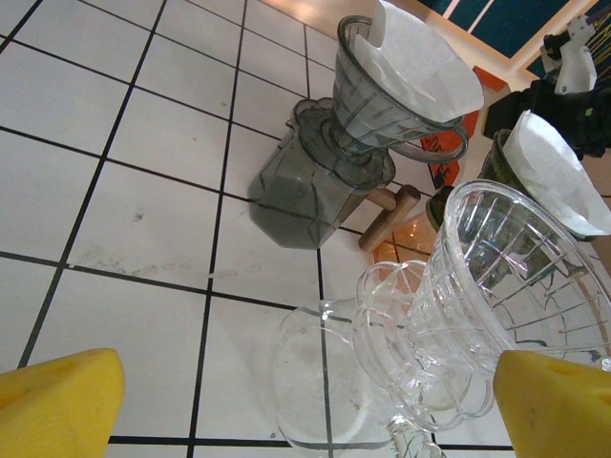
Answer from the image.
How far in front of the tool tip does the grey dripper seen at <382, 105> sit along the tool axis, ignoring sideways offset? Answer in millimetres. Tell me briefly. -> About 165 mm along the axis.
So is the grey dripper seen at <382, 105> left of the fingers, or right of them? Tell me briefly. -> Right for the grey dripper seen at <382, 105>.
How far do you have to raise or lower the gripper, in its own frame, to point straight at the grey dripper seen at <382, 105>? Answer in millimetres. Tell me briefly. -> Looks like 40 mm up.
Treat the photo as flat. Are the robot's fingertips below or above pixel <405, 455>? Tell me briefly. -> In the photo, the robot's fingertips are above pixel <405, 455>.
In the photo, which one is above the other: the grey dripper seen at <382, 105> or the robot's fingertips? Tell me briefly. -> In the photo, the grey dripper seen at <382, 105> is above the robot's fingertips.
